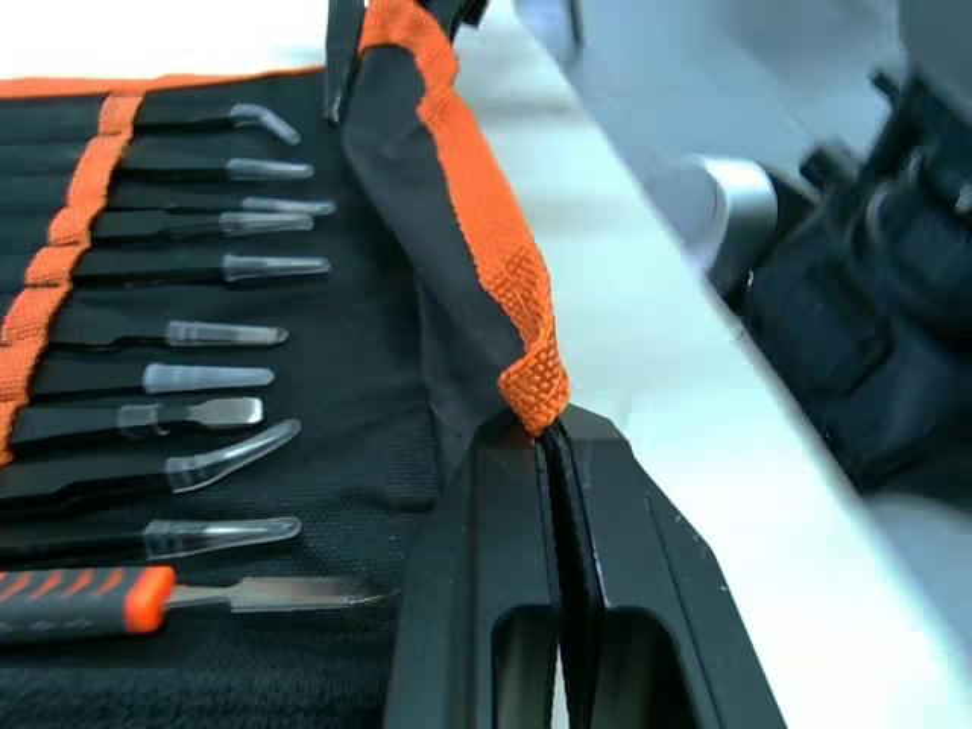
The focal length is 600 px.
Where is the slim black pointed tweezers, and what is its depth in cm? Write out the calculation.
Position in the image: (169, 336)
Opposite edges: (54, 324), (286, 339)
Size in pixels = √((286 − 54)² + (339 − 324)²) = 232 px
Real size ≈ 5.2 cm
Depth = focal length × real size ÷ size in pixels = 600 × 5.2 ÷ 232 = 13.4 cm
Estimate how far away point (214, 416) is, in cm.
12.0
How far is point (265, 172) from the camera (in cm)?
17.2
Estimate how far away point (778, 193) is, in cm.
35.7
